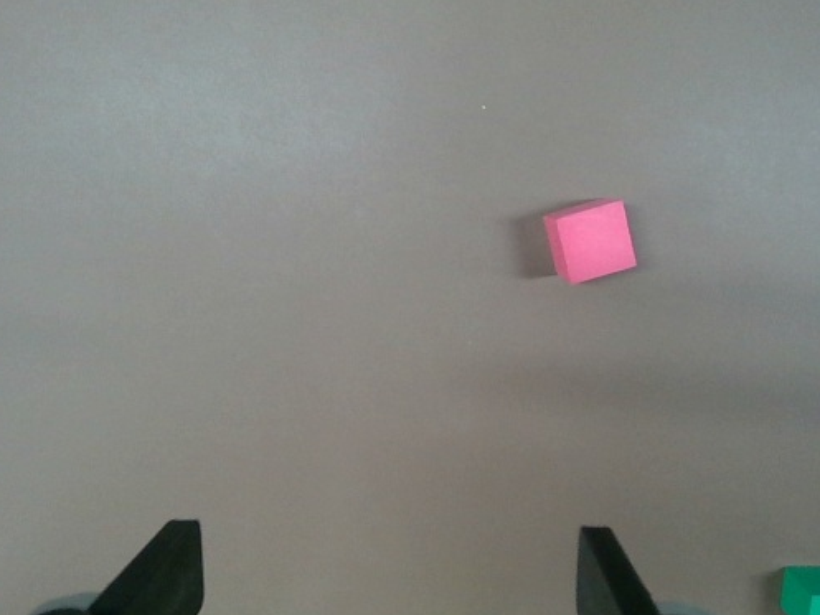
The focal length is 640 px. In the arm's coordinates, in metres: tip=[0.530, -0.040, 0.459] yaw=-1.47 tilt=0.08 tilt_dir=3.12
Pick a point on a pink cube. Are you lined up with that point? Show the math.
Pink cube: at (588, 234)
Spot straight below the gripper: (424, 304)
Error right in the image: about 0.143 m
Error up in the image: about 0.067 m
Image right, in the arm's axes = (cos(yaw), sin(yaw)) = (cos(-1.47), sin(-1.47)) = (0.101, -0.995)
Image up, in the arm's axes = (-sin(yaw), cos(yaw)) = (0.995, 0.101)
Move = error right * image right + error up * image up = 0.143 * (0.101, -0.995) + 0.067 * (0.995, 0.101) = (0.081, -0.136) m
Goal = tip + move = (0.530, -0.040) + (0.081, -0.136) = (0.611, -0.176) m
Length of the move = sqrt(0.081^2 + (-0.136)^2) = 0.158 m
Lined up (within 0.02 m)? 0.158 >= 0.02, so no
